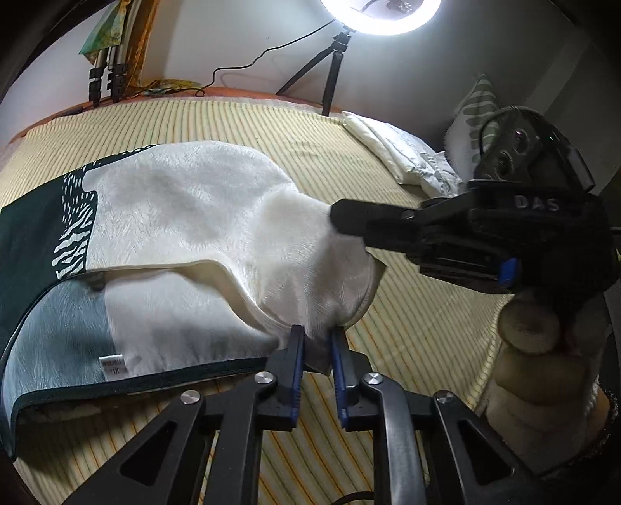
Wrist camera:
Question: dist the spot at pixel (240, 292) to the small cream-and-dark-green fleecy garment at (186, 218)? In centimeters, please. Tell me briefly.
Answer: Around 7.1 centimetres, point to point.

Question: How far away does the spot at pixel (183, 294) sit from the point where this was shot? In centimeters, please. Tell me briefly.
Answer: Around 11.8 centimetres.

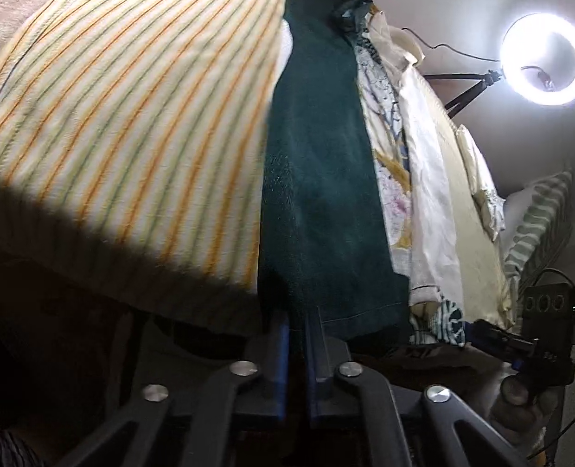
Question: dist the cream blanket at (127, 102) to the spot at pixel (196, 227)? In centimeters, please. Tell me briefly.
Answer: Around 6.4 centimetres, point to point.

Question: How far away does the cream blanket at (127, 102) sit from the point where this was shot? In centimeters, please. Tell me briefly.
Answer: Around 10.0 centimetres.

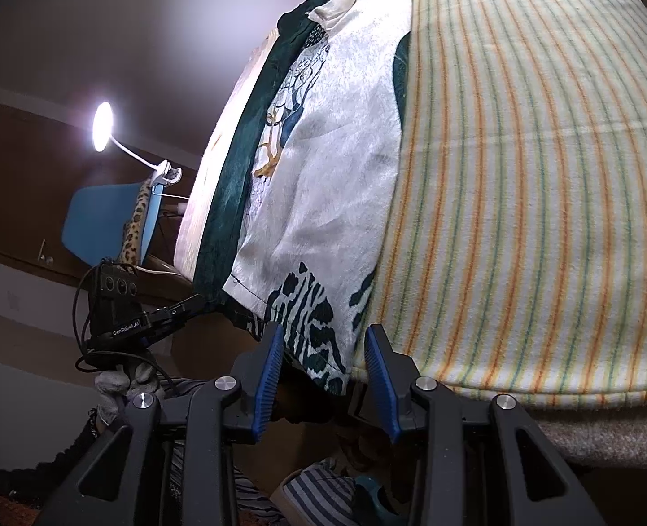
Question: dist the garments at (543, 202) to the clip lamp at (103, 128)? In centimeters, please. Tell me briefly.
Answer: Around 69.5 centimetres, point to point.

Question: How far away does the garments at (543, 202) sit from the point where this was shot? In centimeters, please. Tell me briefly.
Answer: Around 7.8 centimetres.

